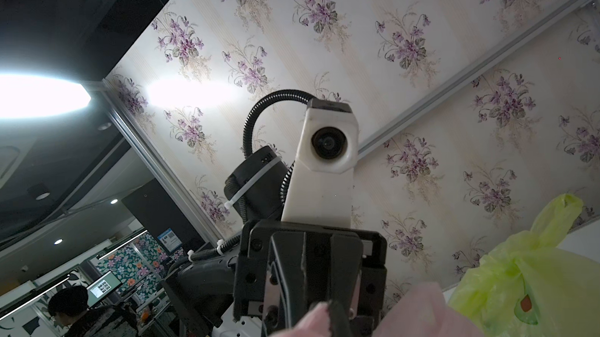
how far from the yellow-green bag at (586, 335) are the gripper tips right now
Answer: 32.9 centimetres.
